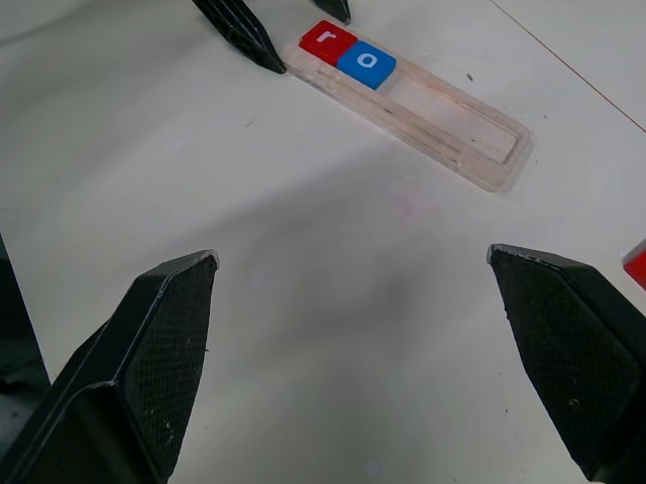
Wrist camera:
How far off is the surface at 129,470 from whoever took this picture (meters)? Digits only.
0.061
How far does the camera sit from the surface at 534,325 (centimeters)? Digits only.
8.2
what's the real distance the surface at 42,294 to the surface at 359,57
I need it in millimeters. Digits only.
248
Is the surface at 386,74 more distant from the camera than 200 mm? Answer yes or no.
Yes.
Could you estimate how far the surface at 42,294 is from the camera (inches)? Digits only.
7.8
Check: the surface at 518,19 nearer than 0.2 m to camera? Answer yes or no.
No.
